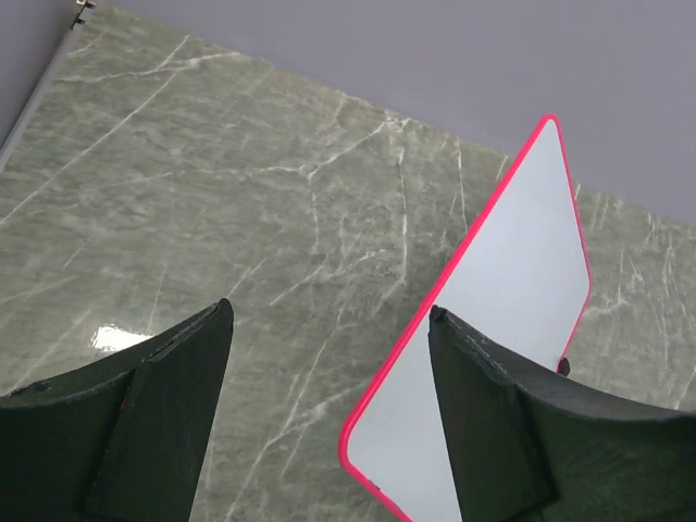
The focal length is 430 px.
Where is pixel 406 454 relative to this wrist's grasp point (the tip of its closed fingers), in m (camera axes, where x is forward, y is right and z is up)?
(0.192, 0.054, -0.136)

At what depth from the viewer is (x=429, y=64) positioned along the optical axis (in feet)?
1.85

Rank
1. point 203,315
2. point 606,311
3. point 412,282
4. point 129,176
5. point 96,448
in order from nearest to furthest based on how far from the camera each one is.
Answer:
1. point 96,448
2. point 203,315
3. point 129,176
4. point 412,282
5. point 606,311

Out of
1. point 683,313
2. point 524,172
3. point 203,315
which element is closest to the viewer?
point 203,315

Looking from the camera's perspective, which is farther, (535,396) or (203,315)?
(203,315)

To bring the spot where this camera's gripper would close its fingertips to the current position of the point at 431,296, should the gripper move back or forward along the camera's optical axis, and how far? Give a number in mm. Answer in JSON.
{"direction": "forward", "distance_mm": 188}

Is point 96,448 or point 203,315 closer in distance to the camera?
point 96,448

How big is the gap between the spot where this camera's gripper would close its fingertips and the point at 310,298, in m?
0.36

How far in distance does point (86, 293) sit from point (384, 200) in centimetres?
37.4

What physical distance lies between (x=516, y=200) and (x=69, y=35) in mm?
564

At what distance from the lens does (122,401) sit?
78 mm

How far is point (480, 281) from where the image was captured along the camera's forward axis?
1.243 feet

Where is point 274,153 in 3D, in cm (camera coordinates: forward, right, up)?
(55.6, -9.4, 14.4)

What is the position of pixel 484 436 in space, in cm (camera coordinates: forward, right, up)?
(8.9, 2.9, -3.6)

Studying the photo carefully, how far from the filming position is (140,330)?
0.44 metres

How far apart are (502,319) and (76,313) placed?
0.43m

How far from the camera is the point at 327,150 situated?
1.915ft

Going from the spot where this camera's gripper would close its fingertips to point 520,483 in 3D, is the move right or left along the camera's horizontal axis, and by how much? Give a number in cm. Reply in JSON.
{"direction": "right", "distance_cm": 3.5}

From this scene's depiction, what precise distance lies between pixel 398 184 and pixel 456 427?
1.700ft

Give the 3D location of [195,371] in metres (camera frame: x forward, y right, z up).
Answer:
(0.113, -0.040, -0.029)

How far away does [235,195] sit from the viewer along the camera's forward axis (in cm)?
52.1

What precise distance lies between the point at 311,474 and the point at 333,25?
532 mm

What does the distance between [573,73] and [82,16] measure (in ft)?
2.07

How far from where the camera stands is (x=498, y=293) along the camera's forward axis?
40.7 centimetres

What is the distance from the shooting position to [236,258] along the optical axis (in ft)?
1.63

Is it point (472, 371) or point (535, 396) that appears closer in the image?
point (535, 396)

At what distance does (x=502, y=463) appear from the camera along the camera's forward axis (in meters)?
0.08
